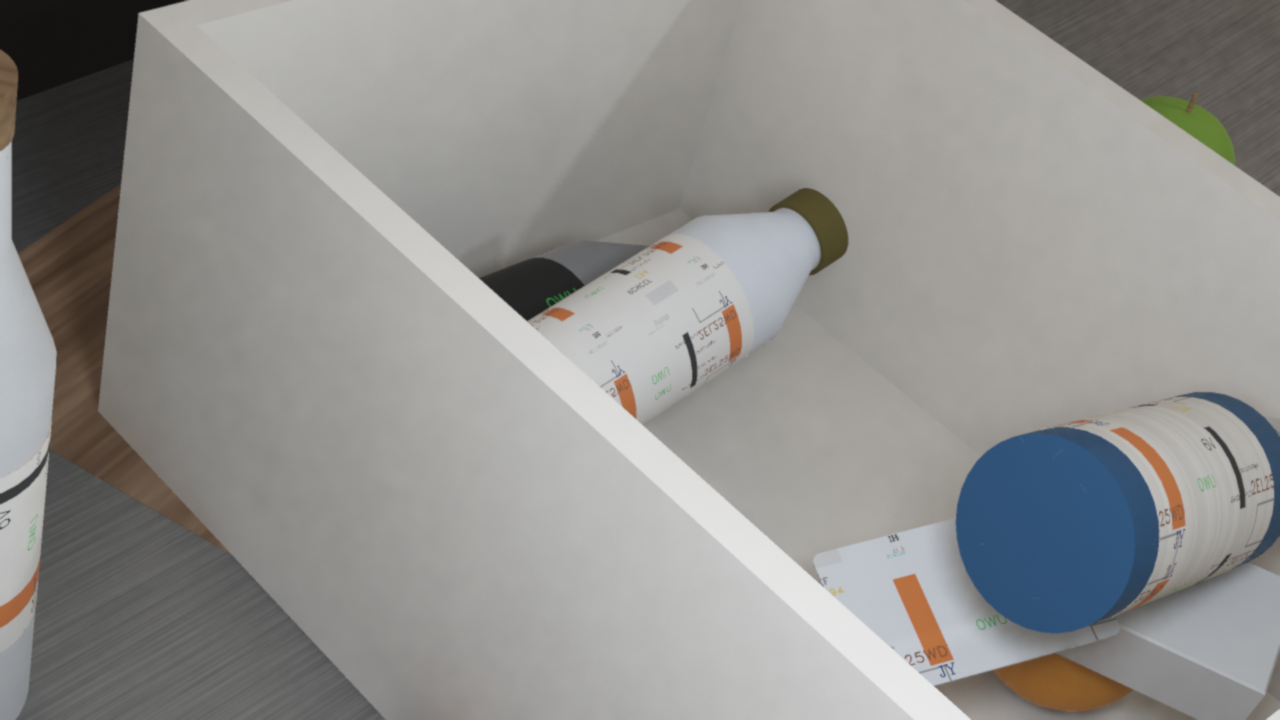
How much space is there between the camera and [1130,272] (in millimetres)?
812

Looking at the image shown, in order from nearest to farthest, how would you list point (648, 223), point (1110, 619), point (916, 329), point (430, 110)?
1. point (1110, 619)
2. point (430, 110)
3. point (916, 329)
4. point (648, 223)

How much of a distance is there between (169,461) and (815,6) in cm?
31.1

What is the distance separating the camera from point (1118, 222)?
0.809 meters

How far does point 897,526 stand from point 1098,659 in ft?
0.455

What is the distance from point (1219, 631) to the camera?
0.711m

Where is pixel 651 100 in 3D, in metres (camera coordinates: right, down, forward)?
(0.005, -0.106, 0.907)

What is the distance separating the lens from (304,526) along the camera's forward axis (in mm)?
723

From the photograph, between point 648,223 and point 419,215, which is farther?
point 648,223

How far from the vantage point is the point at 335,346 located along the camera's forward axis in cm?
67.6

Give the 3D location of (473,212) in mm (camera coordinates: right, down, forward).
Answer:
(-65, -58, 867)

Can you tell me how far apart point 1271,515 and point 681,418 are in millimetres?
258

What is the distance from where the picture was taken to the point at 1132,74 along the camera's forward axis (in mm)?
1170

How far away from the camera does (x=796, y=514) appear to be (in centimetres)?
84.2

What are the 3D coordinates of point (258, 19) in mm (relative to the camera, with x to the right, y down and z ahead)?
(-123, -110, 716)

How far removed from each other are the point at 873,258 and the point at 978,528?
0.893 ft

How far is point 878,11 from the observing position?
0.858m

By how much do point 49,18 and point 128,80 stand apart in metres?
0.339

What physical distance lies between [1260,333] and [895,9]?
188 millimetres

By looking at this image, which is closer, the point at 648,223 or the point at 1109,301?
the point at 1109,301

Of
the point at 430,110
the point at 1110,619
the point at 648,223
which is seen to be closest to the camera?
the point at 1110,619

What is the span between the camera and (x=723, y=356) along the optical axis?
2.567ft

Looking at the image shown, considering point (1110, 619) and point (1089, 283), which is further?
point (1089, 283)
